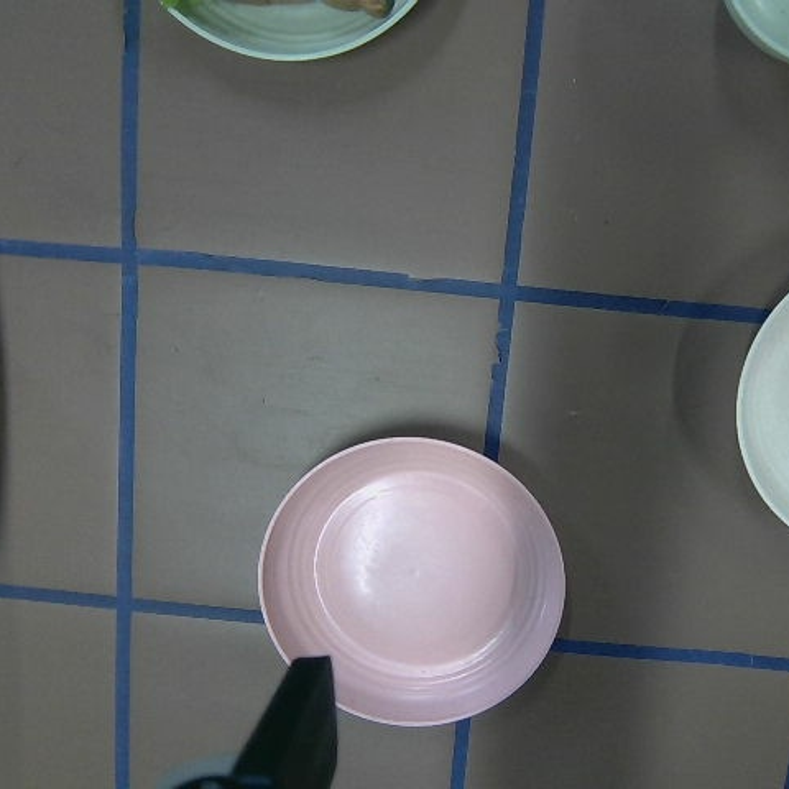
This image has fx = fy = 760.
**The distance from the gripper fingertips to the pink plate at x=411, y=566 is what? Round it. Answer in a sentence.**
I'd put it at 15 in.

